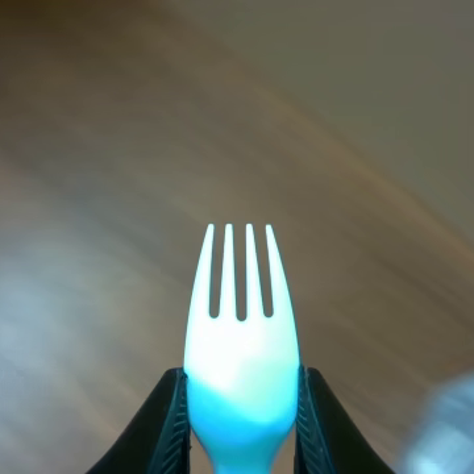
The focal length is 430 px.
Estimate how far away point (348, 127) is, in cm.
47.9
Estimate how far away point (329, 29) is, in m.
0.418
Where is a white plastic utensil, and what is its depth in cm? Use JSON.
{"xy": [240, 354], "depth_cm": 9.3}
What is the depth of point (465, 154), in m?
0.417
